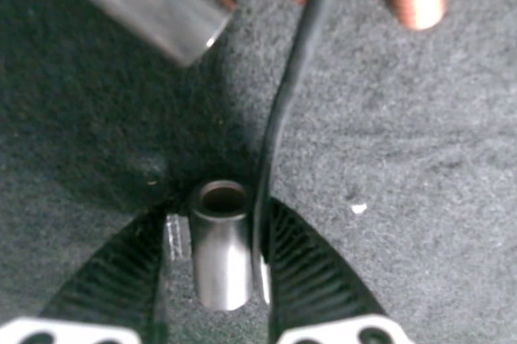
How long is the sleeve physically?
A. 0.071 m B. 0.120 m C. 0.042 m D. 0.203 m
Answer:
C. 0.042 m
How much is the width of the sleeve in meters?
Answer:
0.017 m
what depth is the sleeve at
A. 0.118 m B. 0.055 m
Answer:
A. 0.118 m
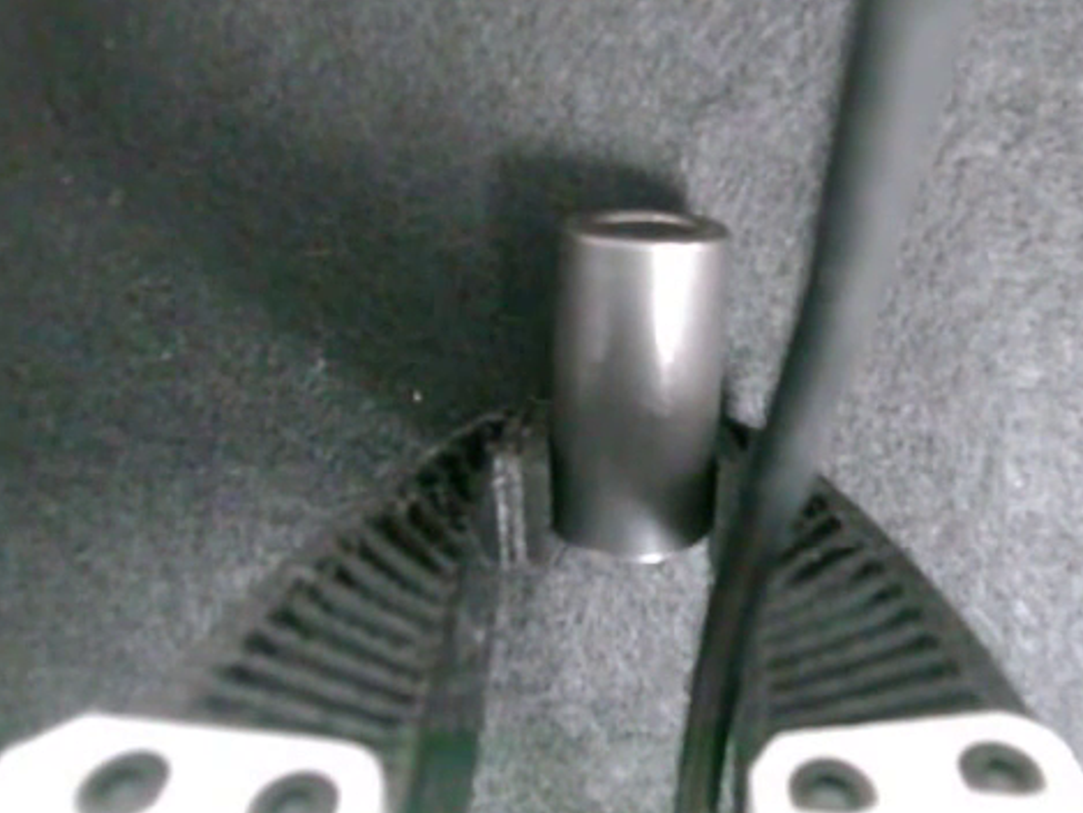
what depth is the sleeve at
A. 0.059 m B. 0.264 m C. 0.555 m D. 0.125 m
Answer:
D. 0.125 m
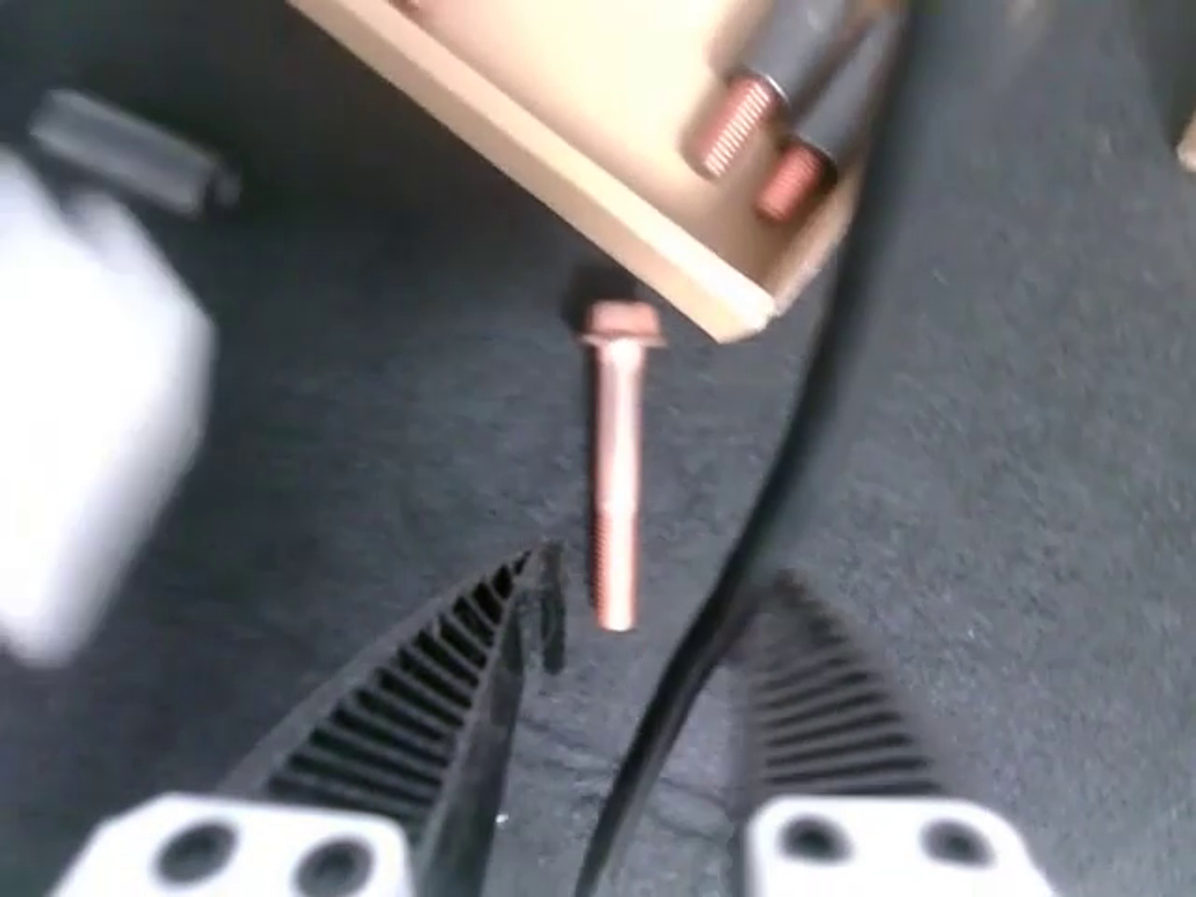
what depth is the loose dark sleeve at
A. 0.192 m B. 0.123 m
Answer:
A. 0.192 m
